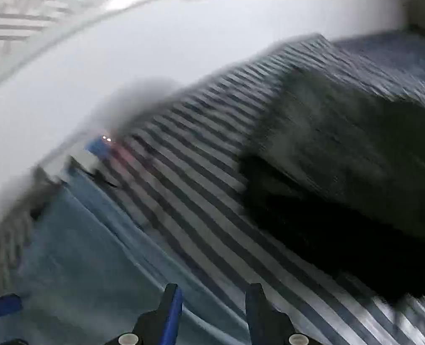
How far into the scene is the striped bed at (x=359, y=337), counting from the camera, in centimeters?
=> Approximately 15.9 centimeters
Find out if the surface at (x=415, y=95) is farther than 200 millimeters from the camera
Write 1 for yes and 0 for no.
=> 1
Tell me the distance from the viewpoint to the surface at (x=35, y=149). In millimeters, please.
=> Approximately 356 millimeters
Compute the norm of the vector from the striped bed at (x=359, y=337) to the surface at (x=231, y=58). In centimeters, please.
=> Approximately 53.5 centimeters
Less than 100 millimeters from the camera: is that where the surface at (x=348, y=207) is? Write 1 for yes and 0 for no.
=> 0
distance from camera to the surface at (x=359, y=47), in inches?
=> Approximately 25.7 inches
